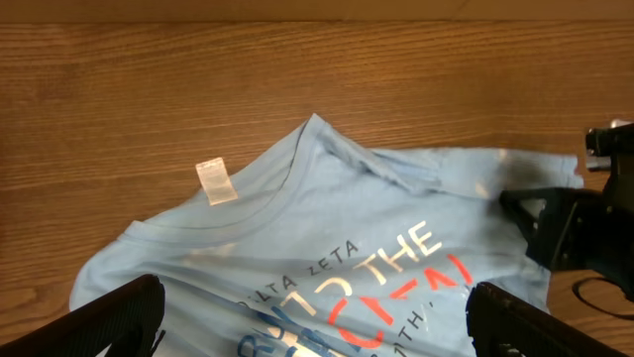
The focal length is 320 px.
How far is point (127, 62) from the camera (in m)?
0.328
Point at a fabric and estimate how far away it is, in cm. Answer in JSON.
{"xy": [329, 267], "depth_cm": 31.9}
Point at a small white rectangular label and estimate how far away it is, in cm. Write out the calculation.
Pixel: (210, 169)
Edges: (208, 161), (224, 201)
Apparent size = sqrt((224 - 208)^2 + (201 - 161)^2) = 43 px
Physical size ≈ 4.4 cm
Distance = focal length * physical size / apparent size = 320 * 4.4 / 43 = 32.7 cm
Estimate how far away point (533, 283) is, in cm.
35.1
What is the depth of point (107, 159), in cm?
30.6
